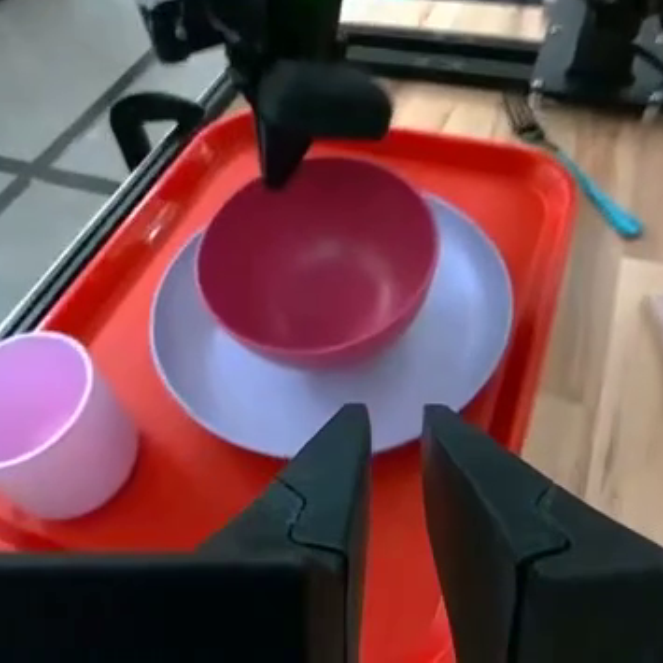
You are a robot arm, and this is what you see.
<question>Please report the left/right offset of the mug at <27, 423> from the gripper. Reply in plain English.</question>
<answer>For the fingers to line up with the mug at <27, 423>, the hand should shift 20.9 centimeters to the left.</answer>
<question>How much approach distance remains between the fingertips and the red tray at <197, 482>? Reply in plain English.</question>
<answer>The remaining forward travel before the fingers are even with the red tray at <197, 482> is 23.4 centimeters.</answer>
<question>Is the pink bowl at <320, 249> leftward or rightward of the gripper? Reply in plain English.</question>
<answer>In this image, the pink bowl at <320, 249> sits on the gripper's left.</answer>
<question>The pink bowl at <320, 249>: still ahead of the fingertips after they advance 20 centimeters in the direction they face?</question>
<answer>yes</answer>
<question>Quick one: fingertip distance to the round lavender plate at <262, 404>? Reply in plain English.</question>
<answer>From the fingertips, the distance to the round lavender plate at <262, 404> comes to 30.9 centimeters.</answer>
<question>how far is the red tray at <197, 482> off the gripper centerline, left or right? Reply in plain English.</question>
<answer>The side offset from the fingertips to the red tray at <197, 482> works out to 10.7 centimeters to the left.</answer>
